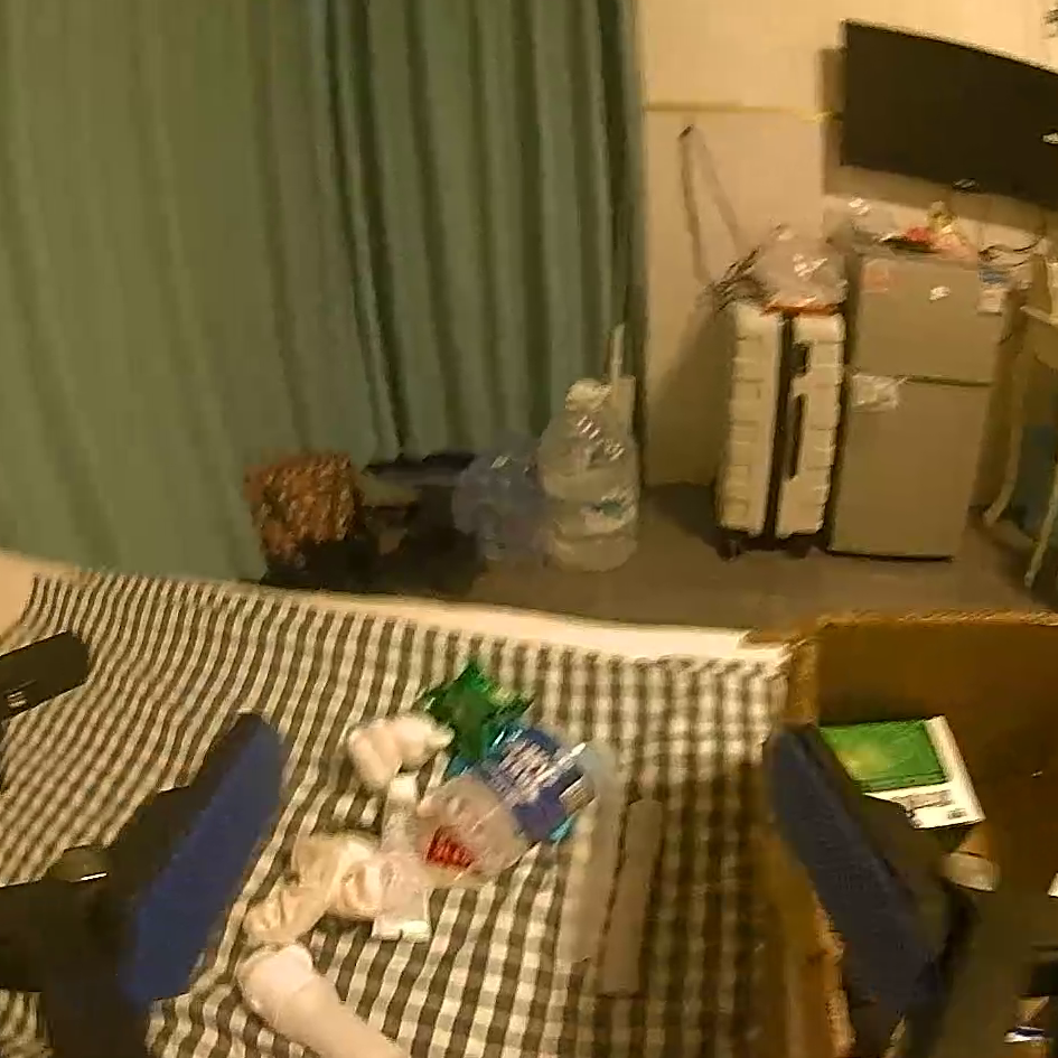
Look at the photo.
Pushing the bottle at x=588, y=468 away from the green booklet: left or right, camera view?
a. right
b. left

b

Would moving the green booklet leftward in the camera view bring it horizontally closer to the bottle at x=588, y=468?
a. yes
b. no

a

If you read the image row by row starting at the bottom edge, which of the green booklet or the bottle at x=588, y=468 comes up first?
a. the bottle
b. the green booklet

b

If an editor dragged the two together until they overlapped, respecting occlusion by depth, which of the bottle at x=588, y=468 or the green booklet would get covered?
a. the green booklet
b. the bottle

b

